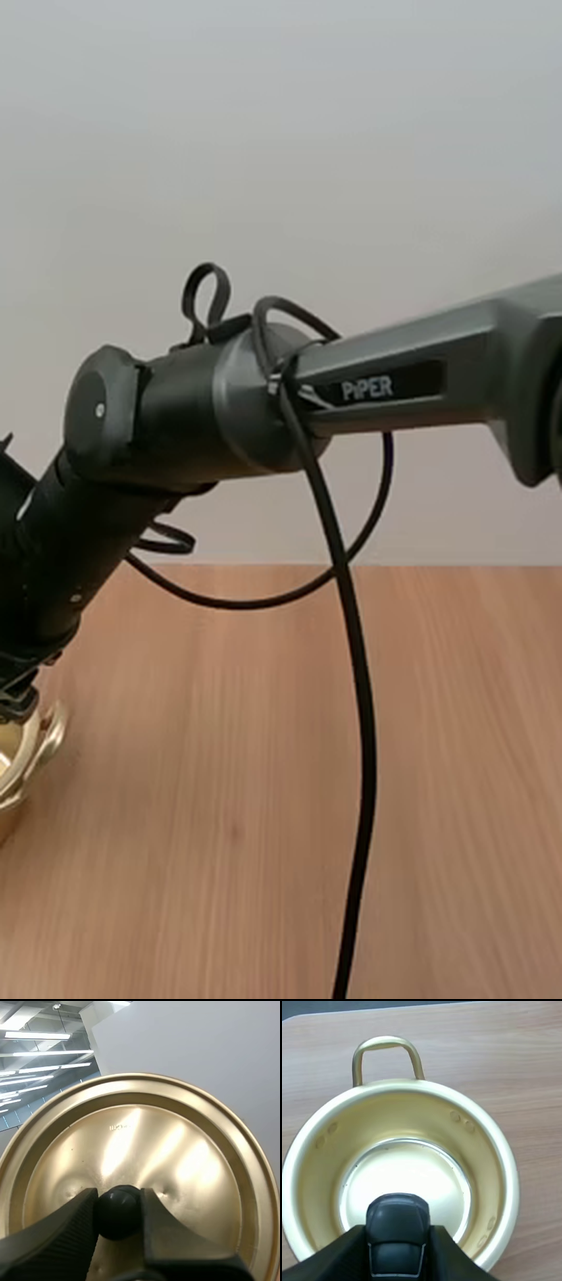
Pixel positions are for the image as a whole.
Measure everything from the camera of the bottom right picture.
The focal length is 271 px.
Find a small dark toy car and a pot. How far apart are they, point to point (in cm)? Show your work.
Small dark toy car: pixel (398, 1252), depth ≈ 10.5 cm
Pot: pixel (299, 1142), depth ≈ 19.1 cm
Offset in the image plane ≈ 9.4 cm
Depth offset = 19.1 - 10.5 = 8.6 cm
Total distance = sqrt(offset in the image plane^2 + depth offset^2) = sqrt(9.4^2 + 8.6^2) = 12.7 cm
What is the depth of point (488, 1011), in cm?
34.3
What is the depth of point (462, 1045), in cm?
32.1
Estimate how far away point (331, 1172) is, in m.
0.230
